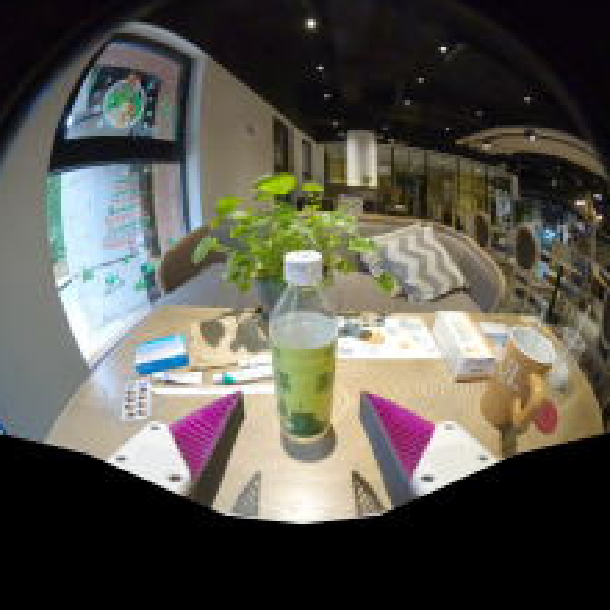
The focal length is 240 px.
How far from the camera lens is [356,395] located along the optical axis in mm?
328

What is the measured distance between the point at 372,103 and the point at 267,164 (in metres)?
2.653

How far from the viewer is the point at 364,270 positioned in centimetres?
136.2

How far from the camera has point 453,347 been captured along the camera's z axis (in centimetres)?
35.7

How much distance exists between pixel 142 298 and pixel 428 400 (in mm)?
1494

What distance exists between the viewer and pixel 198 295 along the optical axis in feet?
3.542

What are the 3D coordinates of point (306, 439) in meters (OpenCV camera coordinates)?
(0.002, 0.156, 0.250)

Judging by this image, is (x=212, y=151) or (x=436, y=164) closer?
(x=212, y=151)

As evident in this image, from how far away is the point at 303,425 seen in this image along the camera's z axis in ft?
0.766

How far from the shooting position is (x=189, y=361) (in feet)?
1.263

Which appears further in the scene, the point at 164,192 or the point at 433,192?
the point at 433,192

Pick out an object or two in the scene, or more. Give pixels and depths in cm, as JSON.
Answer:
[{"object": "counter", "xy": [408, 370], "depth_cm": 36.9}]

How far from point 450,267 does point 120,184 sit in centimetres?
184.6

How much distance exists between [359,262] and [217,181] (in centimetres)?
135.0

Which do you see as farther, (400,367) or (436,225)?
(436,225)

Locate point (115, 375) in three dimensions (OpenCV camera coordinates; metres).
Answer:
(-0.355, 0.133, 0.330)

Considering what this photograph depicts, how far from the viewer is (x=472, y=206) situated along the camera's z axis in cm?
483.2

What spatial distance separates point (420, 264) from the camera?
1105mm
